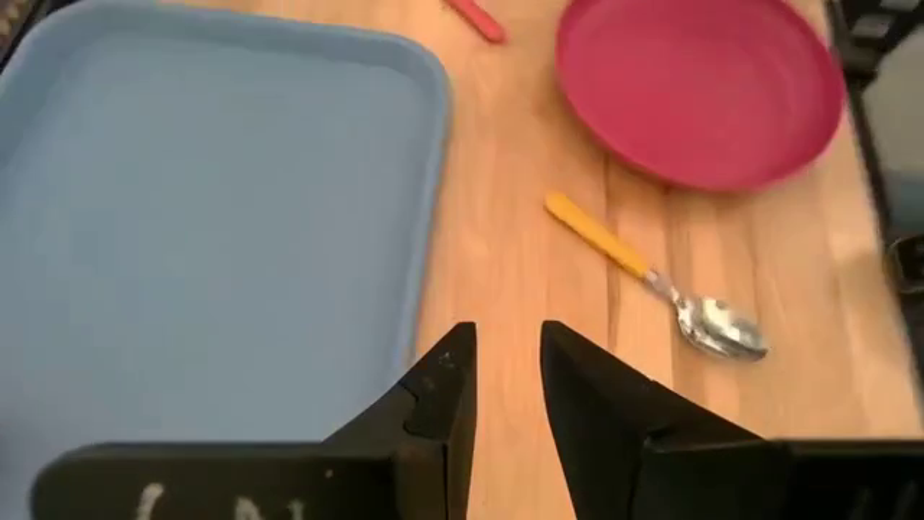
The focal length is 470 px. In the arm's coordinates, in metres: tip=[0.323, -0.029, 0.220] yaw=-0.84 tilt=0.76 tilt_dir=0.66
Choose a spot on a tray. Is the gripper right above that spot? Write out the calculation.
Tray: at (223, 136)
Where the gripper would land: (458, 426)
Gap right in the image ≈ -0.198 m
Gap up in the image ≈ 0.224 m
Image right, in the arm's axes = (cos(yaw), sin(yaw)) = (cos(-0.84), sin(-0.84)) = (0.667, -0.745)
Image up, in the arm's axes = (-sin(yaw), cos(yaw)) = (0.745, 0.667)
Move = gap right × image right + gap up × image up = -0.198 × (0.667, -0.745) + 0.224 × (0.745, 0.667) = (0.035, 0.297) m
New position = tip + move = (0.323, -0.029) + (0.035, 0.297) = (0.358, 0.268) m
Length of the move = √(0.035² + 0.297²) = 0.299 m
Lined up (within 0.02 m)? 0.299 ≥ 0.02, so no
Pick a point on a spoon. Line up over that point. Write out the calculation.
Spoon: at (716, 330)
Where the gripper would land: (458, 426)
Gap right in the image ≈ 0.179 m
Gap up in the image ≈ 0.062 m
Image right, in the arm's axes = (cos(yaw), sin(yaw)) = (cos(-0.84), sin(-0.84)) = (0.667, -0.745)
Image up, in the arm's axes = (-sin(yaw), cos(yaw)) = (0.745, 0.667)
Move = gap right × image right + gap up × image up = 0.179 × (0.667, -0.745) + 0.062 × (0.745, 0.667) = (0.166, -0.092) m
New position = tip + move = (0.323, -0.029) + (0.166, -0.092) = (0.489, -0.121) m
Length of the move = √(0.166² + (-0.092)²) = 0.190 m
Lined up before the move (within 0.02 m)? 0.190 ≥ 0.02, so no
